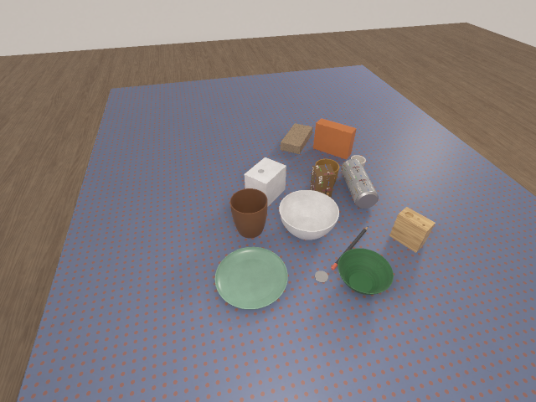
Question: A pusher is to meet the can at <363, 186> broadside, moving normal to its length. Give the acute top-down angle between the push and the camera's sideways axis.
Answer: 5 deg

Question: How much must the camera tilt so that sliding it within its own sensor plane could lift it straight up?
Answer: 43 deg

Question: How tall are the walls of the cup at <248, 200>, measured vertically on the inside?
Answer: 81 mm

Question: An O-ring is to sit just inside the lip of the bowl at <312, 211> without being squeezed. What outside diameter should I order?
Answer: 119 mm

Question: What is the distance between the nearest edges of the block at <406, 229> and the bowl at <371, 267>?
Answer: 96 mm

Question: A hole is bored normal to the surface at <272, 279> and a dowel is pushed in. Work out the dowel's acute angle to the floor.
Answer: 88 deg

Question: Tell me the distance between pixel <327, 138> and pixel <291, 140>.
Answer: 103 mm

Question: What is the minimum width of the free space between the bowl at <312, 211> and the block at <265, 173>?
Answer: 49 mm

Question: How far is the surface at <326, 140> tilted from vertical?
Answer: 0 deg

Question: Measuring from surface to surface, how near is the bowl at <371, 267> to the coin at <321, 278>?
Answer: 31 mm

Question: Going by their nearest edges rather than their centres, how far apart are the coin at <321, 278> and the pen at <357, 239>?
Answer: 14 mm

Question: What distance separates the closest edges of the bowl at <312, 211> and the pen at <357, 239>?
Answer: 50 mm

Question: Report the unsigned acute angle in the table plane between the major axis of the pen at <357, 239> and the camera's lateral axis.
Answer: 49 deg

